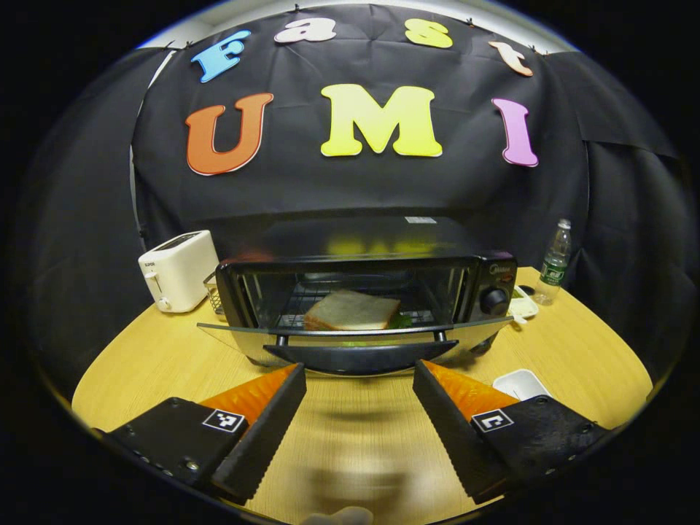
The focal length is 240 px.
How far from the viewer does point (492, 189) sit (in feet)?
1.763

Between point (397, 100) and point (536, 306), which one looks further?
point (397, 100)

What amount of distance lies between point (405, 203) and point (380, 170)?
0.113 m

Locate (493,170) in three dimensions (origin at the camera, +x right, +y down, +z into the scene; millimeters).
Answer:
(397, -299, 514)

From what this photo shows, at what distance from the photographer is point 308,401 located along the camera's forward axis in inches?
9.50

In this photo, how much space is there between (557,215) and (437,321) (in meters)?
0.721

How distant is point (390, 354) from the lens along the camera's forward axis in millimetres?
147

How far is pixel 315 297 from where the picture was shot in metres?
0.397

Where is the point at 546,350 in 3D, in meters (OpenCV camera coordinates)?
(0.324, 0.165, 0.254)

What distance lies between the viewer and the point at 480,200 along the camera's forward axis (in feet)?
1.803

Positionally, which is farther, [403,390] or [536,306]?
[536,306]

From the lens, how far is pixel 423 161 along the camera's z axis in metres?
0.520

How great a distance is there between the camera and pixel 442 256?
0.203 m

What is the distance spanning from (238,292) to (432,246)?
0.697 feet

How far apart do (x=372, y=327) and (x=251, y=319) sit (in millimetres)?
142

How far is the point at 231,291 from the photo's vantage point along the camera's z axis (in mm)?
225

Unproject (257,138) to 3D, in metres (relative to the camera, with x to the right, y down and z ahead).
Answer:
(-0.246, -0.369, 0.493)

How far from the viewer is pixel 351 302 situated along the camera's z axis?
308mm

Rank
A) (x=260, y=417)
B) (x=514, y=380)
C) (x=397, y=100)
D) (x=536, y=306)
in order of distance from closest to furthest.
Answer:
1. (x=260, y=417)
2. (x=514, y=380)
3. (x=536, y=306)
4. (x=397, y=100)

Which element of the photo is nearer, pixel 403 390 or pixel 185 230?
pixel 403 390

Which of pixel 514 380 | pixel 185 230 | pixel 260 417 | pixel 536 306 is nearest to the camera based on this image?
pixel 260 417

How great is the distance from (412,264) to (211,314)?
42.2 cm

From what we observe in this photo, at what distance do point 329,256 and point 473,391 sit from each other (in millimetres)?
170
